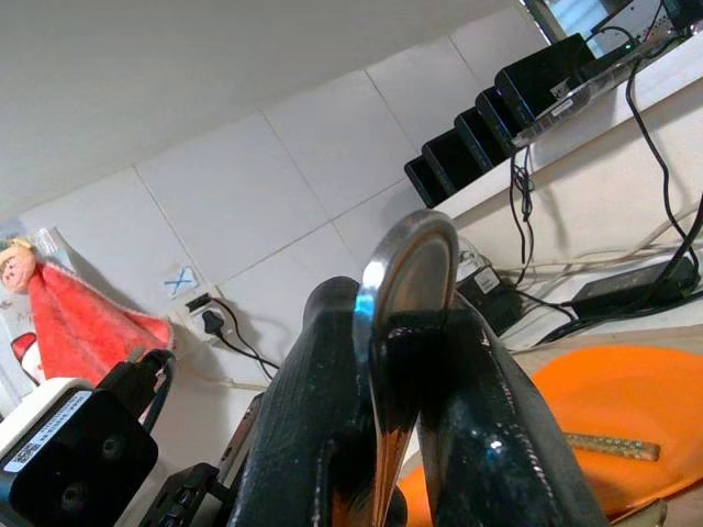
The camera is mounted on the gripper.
**Say which is nearer to the lens: the spot at pixel (508, 181) or the chopstick located at (599, 444).**
The chopstick located at (599, 444).

**Give me the depth of the spot at pixel (545, 412). Report lengths in centimetres.**
About 6.1 centimetres.

**Along the optical axis, what's the offset from the spot at pixel (601, 468) to the spot at pixel (548, 323) in centimetres?**
About 32.6 centimetres.

**I need to know: is the spot at pixel (141, 440) nearer the camera than the spot at pixel (690, 60) is? Write 1 for yes and 0 for no.**
1

